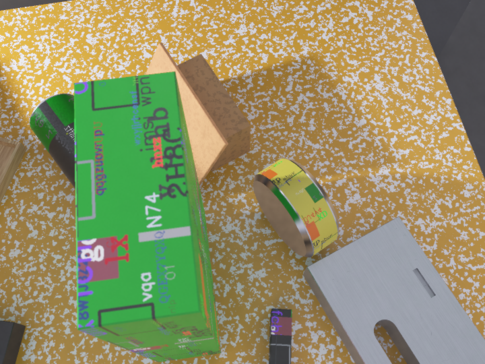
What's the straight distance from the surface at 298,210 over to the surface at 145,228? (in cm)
18.5
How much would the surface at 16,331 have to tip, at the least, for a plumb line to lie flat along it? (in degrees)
0
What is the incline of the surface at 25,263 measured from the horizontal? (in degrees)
0
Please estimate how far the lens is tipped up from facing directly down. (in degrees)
23
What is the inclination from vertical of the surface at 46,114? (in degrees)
73
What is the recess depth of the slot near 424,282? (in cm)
0.3
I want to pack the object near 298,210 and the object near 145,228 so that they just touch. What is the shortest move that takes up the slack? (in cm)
4.7
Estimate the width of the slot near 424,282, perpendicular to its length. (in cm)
0.5
